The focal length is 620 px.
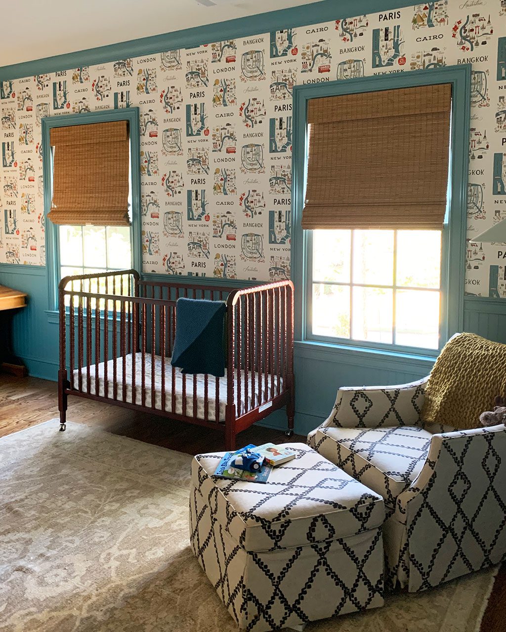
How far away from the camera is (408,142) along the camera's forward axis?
10.2ft

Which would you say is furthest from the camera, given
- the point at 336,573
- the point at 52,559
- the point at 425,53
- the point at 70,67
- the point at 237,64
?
the point at 70,67

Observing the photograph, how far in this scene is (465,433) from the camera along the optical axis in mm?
2064

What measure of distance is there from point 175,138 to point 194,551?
103 inches

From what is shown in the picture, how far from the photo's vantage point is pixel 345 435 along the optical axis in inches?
96.2

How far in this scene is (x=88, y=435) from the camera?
11.9 ft

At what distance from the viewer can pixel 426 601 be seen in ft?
6.75

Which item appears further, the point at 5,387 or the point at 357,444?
the point at 5,387

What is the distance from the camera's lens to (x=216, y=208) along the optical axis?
3846mm

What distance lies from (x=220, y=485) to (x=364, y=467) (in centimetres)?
53

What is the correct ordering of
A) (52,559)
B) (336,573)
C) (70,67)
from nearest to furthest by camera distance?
(336,573) → (52,559) → (70,67)

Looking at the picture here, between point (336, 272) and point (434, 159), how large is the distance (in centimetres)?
82

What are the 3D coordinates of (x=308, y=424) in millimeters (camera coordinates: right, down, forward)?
(323, 639, 3654)

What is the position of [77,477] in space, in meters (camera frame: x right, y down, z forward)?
(-0.85, 0.79, 3.03)

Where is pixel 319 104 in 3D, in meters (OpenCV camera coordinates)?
(0.36, -1.14, 3.35)

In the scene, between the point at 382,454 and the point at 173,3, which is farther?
the point at 173,3

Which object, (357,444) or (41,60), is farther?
(41,60)

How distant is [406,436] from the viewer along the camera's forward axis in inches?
95.9

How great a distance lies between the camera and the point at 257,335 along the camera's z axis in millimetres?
3361

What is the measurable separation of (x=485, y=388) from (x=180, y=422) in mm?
2013

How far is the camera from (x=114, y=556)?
2338mm

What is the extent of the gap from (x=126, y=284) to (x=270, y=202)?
1.32 meters

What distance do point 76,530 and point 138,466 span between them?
653 millimetres
